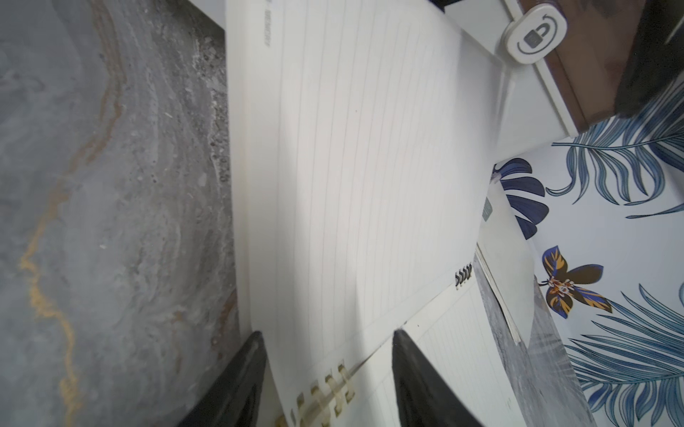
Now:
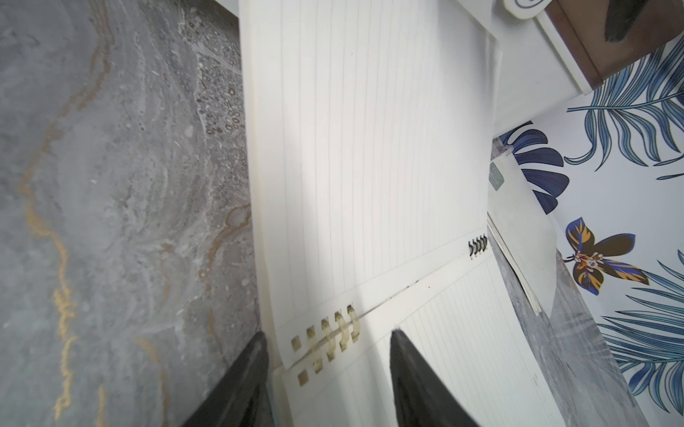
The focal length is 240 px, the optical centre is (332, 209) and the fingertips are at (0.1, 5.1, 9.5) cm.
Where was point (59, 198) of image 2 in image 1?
[66, 270]
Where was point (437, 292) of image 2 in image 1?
[425, 330]
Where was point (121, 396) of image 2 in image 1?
out of view
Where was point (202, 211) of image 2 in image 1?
[215, 270]
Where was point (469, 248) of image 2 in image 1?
[455, 279]
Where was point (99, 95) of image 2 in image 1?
[110, 145]
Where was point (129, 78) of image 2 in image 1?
[142, 123]
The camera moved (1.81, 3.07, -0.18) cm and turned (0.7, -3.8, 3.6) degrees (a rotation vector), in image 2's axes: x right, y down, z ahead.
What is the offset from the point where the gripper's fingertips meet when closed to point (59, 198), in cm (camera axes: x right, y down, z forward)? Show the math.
Same point in image 1: (66, 270)
Lens distortion: small
Corrected for the turn = (66, 270) rotated by (-0.7, 3.8, -3.6) degrees = (102, 284)
Shift in y = 284 - 198 = 86 px
Pixels from centre = 284 - 209 = 75 px
Depth = (focal length * move down - pixels from centre * move ahead) / shift = (240 * 3.07 - 75 * (-0.18)) / 86 = (736.8 - (-13.5)) / 86 = 750.3 / 86 = 8.7 cm
Right of the camera = (x - centre x) * depth / focal length = (59 - 332) * 8.7 / 240 = -9.9 cm
Down from the camera = (y - centre y) * depth / focal length = (198 - 209) * 8.7 / 240 = -0.4 cm
Offset = (right, down, depth) - fingertips = (-9.9, -0.4, 8.7) - (0.1, 5.1, 9.5) = (-10.0, -5.5, -0.8) cm
Would closing now pinch that exact spot? no
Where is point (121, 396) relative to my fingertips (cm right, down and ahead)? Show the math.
Same point in image 1: out of view, so can't triangulate
Depth ~ 8.3 cm
Right of the camera ~ -7.3 cm
Down from the camera ~ 6.1 cm
Offset = (right, down, depth) - fingertips = (-7.3, 6.1, 8.3) - (0.1, 5.1, 9.5) = (-7.4, 1.0, -1.2) cm
Would closing now pinch that exact spot? no
